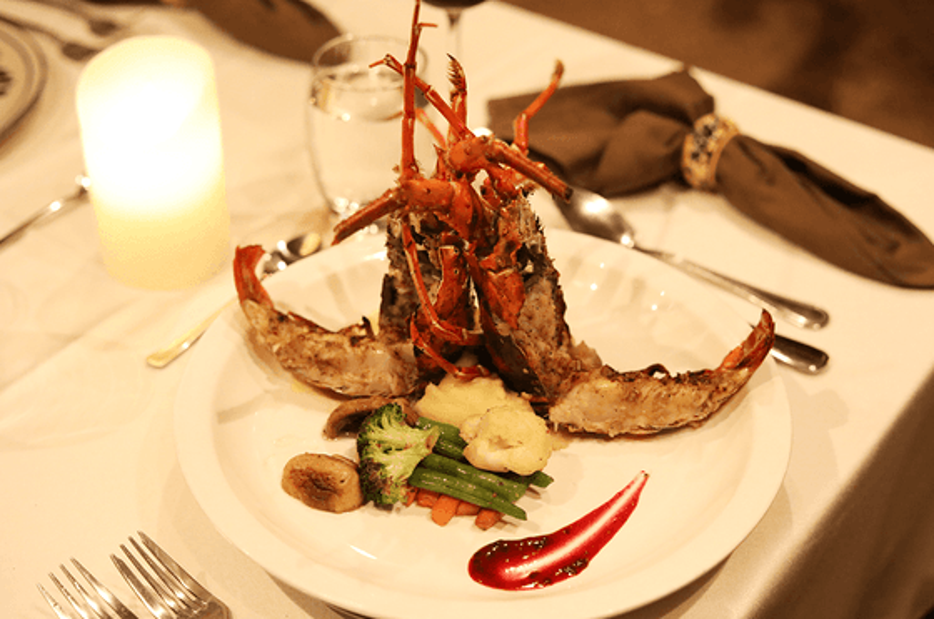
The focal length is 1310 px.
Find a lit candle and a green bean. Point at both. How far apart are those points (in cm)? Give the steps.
Lit candle: pixel (154, 161), depth: about 69.6 cm
Green bean: pixel (521, 479), depth: about 59.4 cm
Gap across the image: about 24.7 cm
Depth gap = 69.6 - 59.4 = 10.2 cm
Straight-line distance = sqrt(gap across the image^2 + depth gap^2) = sqrt(24.7^2 + 10.2^2) = 26.7 cm
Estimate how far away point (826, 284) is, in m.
0.753
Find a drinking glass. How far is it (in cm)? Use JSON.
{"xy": [357, 119], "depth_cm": 73.8}
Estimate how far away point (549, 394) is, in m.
0.625
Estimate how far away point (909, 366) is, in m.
0.694
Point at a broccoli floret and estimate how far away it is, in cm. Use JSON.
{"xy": [391, 452], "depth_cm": 58.9}
